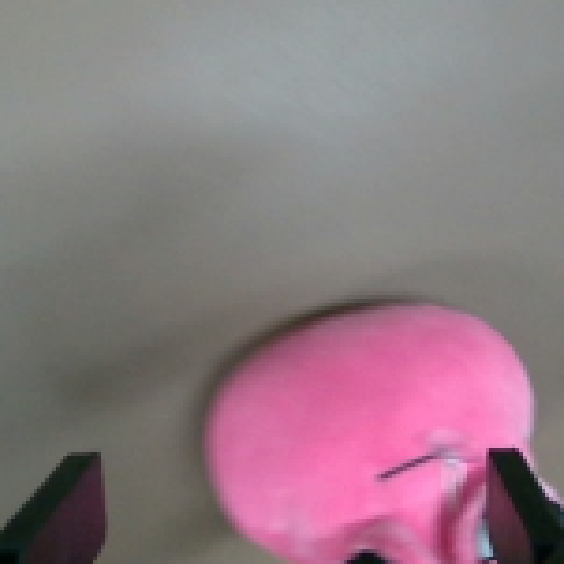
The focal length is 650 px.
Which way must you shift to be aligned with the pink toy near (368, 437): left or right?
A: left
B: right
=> B
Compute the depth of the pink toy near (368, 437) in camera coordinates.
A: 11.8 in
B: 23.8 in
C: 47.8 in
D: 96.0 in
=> A
